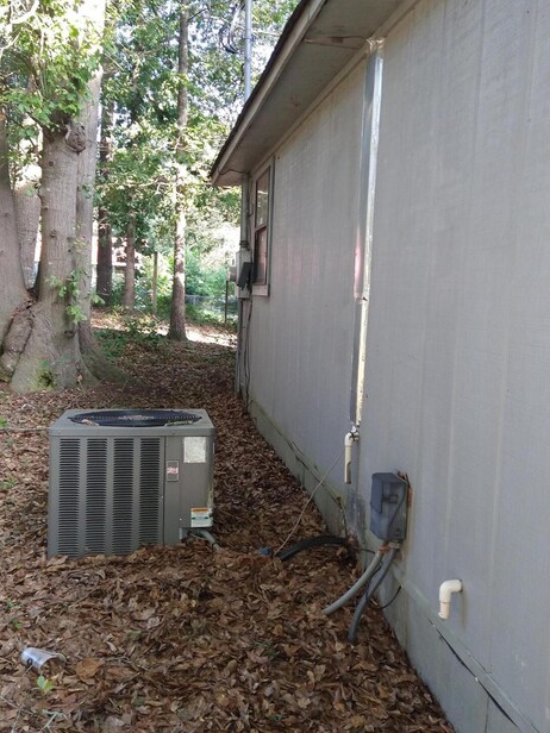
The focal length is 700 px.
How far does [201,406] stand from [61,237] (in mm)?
2619

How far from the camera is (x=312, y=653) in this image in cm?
293

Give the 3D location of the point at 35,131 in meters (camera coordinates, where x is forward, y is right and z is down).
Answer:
(8.62, -2.90, -2.85)

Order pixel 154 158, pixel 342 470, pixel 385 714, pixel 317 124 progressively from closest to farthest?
pixel 385 714
pixel 342 470
pixel 317 124
pixel 154 158

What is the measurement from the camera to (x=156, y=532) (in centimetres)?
397

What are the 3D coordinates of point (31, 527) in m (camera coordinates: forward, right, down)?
(4.40, -1.50, 0.99)

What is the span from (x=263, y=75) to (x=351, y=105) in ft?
3.33

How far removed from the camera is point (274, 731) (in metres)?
2.47

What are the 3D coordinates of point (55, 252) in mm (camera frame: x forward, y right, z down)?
(8502, -2617, -1358)

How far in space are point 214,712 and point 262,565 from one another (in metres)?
1.18

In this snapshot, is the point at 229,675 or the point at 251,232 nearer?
the point at 229,675

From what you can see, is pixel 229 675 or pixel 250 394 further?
pixel 250 394

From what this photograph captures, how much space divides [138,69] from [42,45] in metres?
8.70

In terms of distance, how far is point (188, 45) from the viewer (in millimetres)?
15768

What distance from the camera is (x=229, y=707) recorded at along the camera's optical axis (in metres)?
2.58

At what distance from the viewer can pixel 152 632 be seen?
10.1 ft

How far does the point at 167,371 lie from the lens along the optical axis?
36.6 feet

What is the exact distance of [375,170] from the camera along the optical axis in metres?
3.71

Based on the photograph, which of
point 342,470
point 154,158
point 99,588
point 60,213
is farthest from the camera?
point 154,158

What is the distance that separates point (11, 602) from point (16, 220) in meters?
6.78

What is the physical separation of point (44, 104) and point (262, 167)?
7.84ft

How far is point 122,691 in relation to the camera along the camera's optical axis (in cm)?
272

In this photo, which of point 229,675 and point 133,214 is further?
point 133,214
